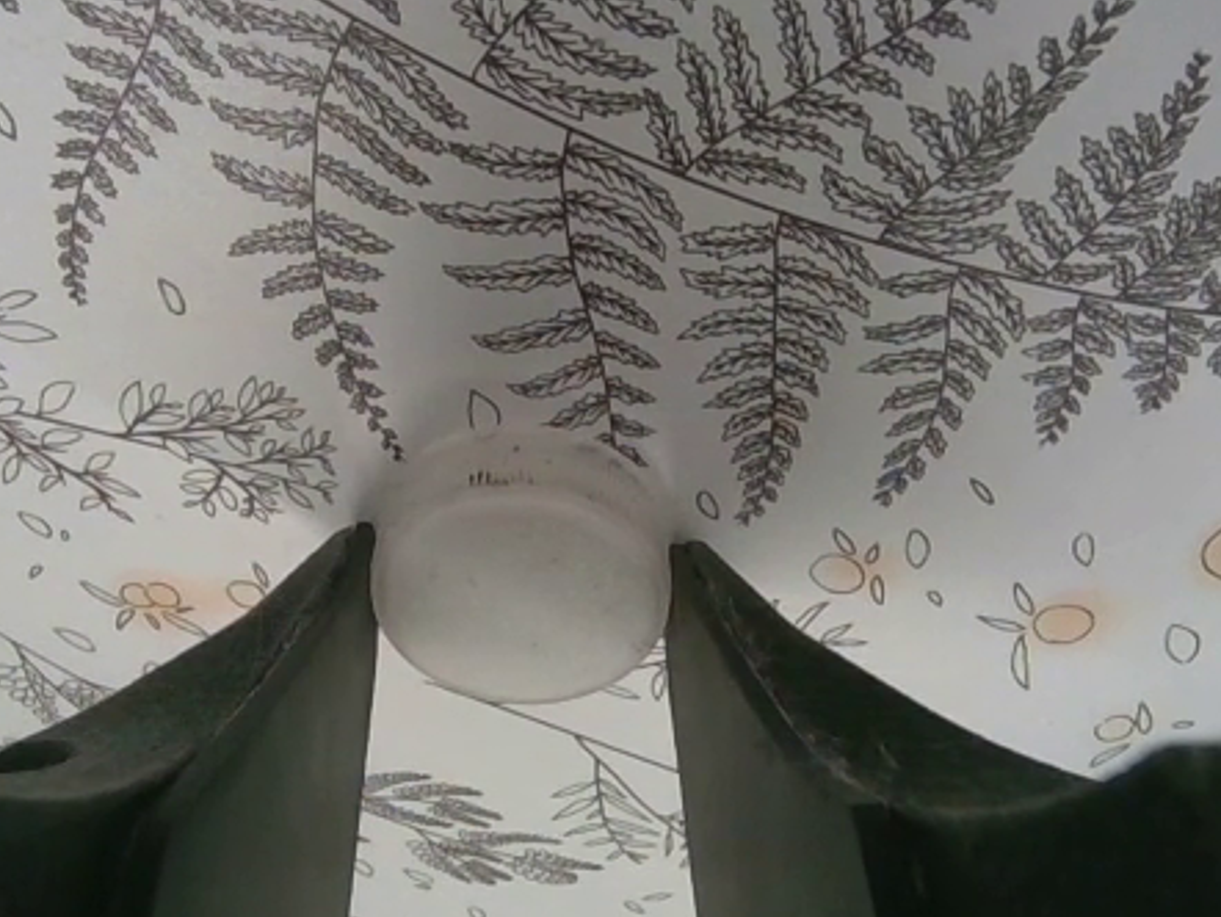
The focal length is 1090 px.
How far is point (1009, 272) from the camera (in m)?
0.121
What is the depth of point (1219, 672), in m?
0.157
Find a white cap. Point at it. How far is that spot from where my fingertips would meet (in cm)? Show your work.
Where the fingertips would meet: pixel (523, 555), depth ≈ 14.9 cm
White cap: pixel (517, 559), depth ≈ 13.4 cm
Forward = object depth - fingertip depth = 13.4 - 14.9 = -1.5 cm
Right of the fingertips ≈ 0.0 cm
Down from the fingertips ≈ -0.1 cm
Distance = √(forward² + right² + down²) = √((-1.5)² + 0.0² + (-0.1)²) = 1.5 cm
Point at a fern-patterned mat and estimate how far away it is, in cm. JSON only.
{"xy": [752, 172], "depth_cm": 11.6}
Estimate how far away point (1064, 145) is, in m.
0.112
